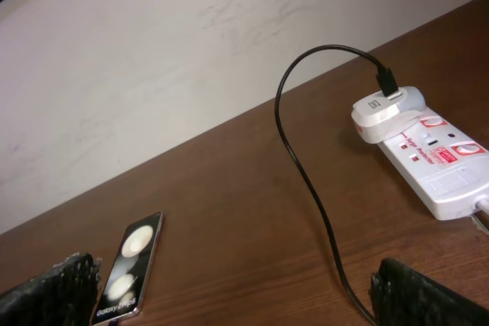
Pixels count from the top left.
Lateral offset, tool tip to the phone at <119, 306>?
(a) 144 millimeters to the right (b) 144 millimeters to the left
b
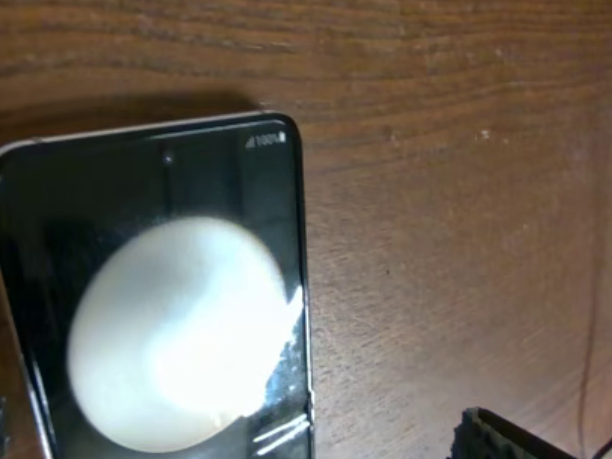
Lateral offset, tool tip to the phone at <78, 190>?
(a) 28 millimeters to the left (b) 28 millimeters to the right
a
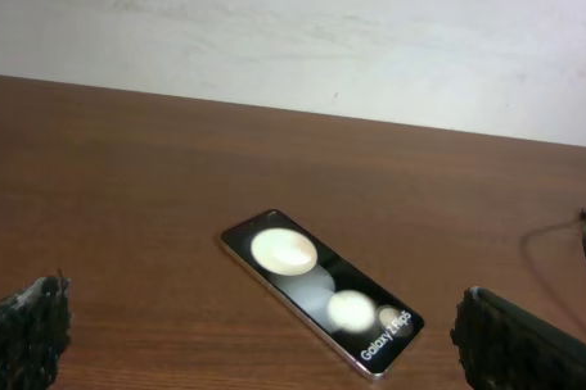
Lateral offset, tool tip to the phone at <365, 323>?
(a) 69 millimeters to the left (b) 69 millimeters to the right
b
